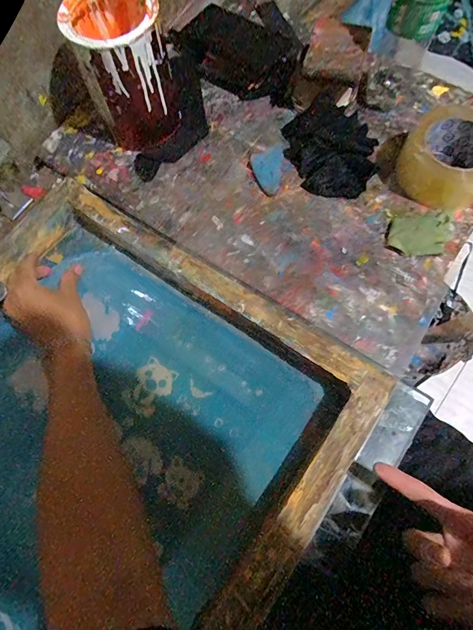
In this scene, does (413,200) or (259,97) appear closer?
(413,200)

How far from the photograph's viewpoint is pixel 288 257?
447mm

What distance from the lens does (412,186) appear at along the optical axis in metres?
0.461

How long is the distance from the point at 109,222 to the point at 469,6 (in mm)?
1395

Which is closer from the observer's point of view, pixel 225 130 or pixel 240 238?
pixel 240 238

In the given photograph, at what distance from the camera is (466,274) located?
1047mm

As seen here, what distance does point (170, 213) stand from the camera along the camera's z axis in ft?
1.557

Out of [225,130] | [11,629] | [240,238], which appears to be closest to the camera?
[11,629]

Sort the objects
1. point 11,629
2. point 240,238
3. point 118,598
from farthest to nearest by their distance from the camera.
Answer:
point 240,238, point 11,629, point 118,598

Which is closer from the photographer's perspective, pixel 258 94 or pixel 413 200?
pixel 413 200

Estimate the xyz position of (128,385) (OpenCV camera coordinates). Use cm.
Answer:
(-11.9, 7.9, 38.9)

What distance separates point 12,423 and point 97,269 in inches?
7.85

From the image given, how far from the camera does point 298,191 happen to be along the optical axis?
48.0 cm

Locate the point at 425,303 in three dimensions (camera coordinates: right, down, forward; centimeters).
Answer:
(21.6, -1.1, 41.5)

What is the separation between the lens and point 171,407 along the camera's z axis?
38.1 cm

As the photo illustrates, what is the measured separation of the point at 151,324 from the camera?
415mm

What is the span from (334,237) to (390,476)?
0.923 feet

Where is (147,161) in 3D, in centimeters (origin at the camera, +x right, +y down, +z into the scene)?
(-12.1, -20.6, 50.6)

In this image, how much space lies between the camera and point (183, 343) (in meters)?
0.408

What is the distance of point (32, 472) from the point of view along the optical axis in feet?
1.160

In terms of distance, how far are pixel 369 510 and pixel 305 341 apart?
0.579 feet

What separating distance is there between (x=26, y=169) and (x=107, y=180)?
0.423ft

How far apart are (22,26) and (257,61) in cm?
30.4
